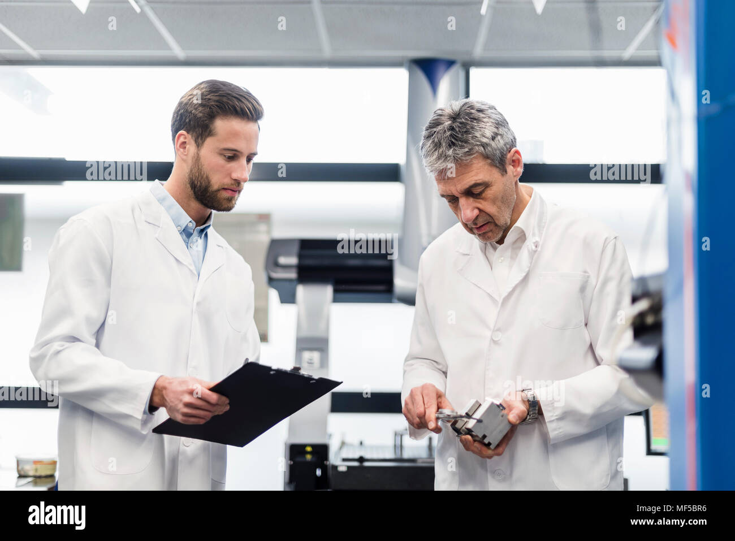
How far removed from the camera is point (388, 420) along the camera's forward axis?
10.4ft

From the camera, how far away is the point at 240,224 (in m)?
3.05

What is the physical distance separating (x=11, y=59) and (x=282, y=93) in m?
1.09

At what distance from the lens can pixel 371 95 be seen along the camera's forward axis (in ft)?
8.29

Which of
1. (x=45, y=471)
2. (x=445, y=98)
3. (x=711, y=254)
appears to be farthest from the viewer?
(x=445, y=98)

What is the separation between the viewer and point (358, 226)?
315 cm

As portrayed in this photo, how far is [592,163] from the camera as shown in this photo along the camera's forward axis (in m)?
2.75

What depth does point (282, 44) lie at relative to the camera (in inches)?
95.7

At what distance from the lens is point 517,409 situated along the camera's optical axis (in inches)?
44.9

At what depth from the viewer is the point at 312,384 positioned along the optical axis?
3.53 feet

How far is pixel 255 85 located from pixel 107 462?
5.05 feet

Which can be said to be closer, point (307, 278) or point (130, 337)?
point (130, 337)

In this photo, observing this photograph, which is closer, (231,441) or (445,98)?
(231,441)

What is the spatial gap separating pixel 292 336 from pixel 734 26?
2.55 metres

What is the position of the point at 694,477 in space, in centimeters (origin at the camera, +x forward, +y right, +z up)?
(68, 39, -24)

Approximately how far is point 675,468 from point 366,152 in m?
2.59

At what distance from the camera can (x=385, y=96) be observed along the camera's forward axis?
8.48ft

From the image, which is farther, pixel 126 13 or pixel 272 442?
pixel 272 442

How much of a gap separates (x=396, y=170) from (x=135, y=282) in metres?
2.12

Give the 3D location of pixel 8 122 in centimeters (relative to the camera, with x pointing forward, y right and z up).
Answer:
(256, -160, 66)

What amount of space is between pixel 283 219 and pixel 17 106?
1.31 metres

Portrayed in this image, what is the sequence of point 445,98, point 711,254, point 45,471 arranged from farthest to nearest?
point 445,98
point 45,471
point 711,254

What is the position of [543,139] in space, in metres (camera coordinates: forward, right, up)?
(2.68, 0.82, 0.61)
